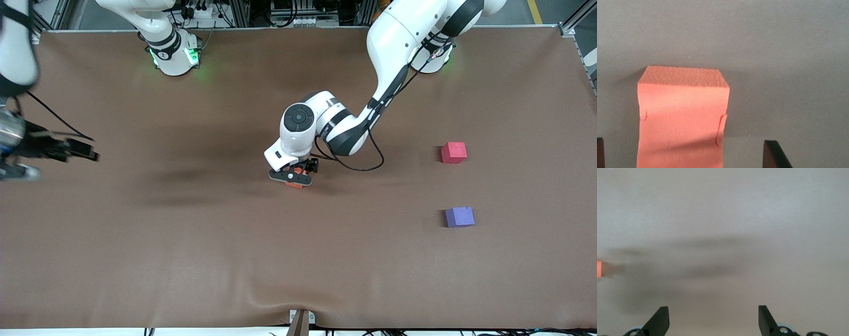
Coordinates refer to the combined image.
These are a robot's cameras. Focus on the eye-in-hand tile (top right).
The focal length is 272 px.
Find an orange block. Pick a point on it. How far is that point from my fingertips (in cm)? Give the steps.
Where the fingertips would meet: pixel (684, 155), depth ≈ 16.4 cm
Orange block: pixel (682, 119), depth ≈ 17.1 cm
Forward = object depth − fingertip depth = 17.1 − 16.4 = 0.7 cm
Right of the fingertips ≈ -0.1 cm
Down from the fingertips ≈ -2.0 cm
Distance = √(forward² + right² + down²) = √(0.7² + (-0.1)² + (-2.0)²) = 2.1 cm
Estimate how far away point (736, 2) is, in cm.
21.9
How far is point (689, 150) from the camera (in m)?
0.174
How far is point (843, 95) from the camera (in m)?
0.236
